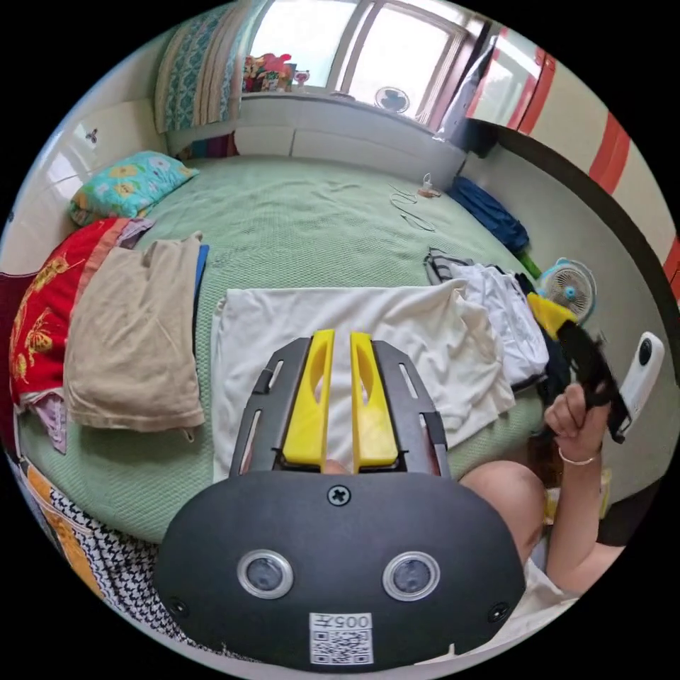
(1) Need the farther of the spot at (192, 244) and the green bed seen at (312, 212) from the camera.
a) the green bed seen at (312, 212) b) the spot at (192, 244)
Solution: a) the green bed seen at (312, 212)
(2) Need the farther of the spot at (379, 226) and the spot at (278, 239) from the camera.
a) the spot at (278, 239) b) the spot at (379, 226)
Solution: b) the spot at (379, 226)
(3) Need the farther of the spot at (329, 220) and the spot at (520, 353) from the camera.
a) the spot at (520, 353) b) the spot at (329, 220)
Solution: b) the spot at (329, 220)
